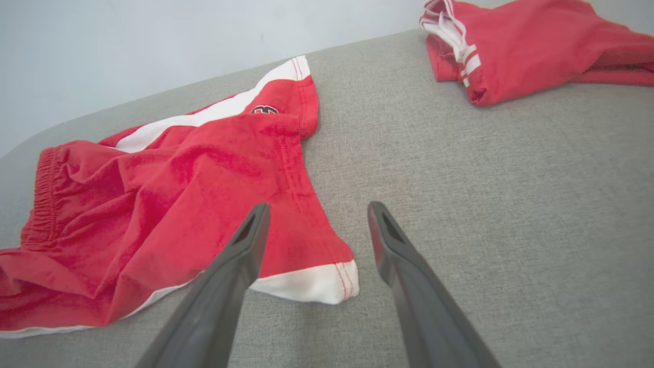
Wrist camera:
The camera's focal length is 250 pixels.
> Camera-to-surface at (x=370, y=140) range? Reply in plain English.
Estimated at 21.3 centimetres.
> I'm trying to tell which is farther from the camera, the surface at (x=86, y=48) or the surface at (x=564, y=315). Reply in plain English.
That would be the surface at (x=86, y=48).
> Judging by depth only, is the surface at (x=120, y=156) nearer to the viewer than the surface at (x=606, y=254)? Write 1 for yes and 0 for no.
0
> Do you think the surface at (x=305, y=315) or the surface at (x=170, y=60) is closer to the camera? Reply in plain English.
Going with the surface at (x=305, y=315).
